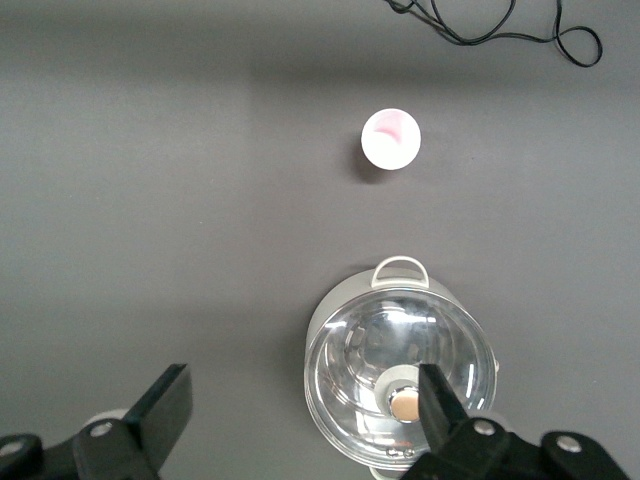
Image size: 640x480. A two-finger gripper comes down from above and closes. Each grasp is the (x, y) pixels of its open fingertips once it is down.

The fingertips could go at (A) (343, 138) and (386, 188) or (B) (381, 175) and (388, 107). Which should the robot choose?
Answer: B

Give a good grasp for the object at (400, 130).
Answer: [[366, 117], [410, 167]]

